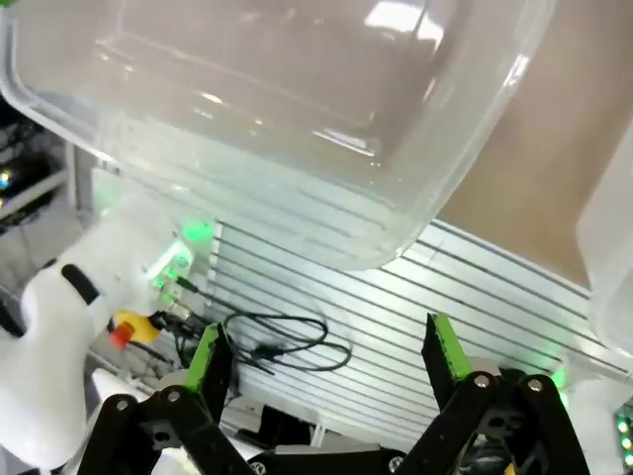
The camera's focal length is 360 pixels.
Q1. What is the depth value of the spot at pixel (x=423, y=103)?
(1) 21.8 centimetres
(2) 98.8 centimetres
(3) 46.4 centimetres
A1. 1

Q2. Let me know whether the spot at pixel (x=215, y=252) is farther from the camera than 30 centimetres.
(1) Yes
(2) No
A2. 1

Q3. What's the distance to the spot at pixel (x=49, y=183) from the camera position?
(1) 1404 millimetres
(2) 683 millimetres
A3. 1

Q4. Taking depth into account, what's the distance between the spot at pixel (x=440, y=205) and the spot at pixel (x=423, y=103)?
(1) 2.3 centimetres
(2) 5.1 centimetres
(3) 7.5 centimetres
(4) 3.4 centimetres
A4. 3

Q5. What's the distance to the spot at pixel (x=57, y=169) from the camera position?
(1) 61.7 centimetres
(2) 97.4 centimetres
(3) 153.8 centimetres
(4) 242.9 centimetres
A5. 3

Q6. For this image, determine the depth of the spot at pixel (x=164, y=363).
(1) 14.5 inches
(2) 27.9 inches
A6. 2

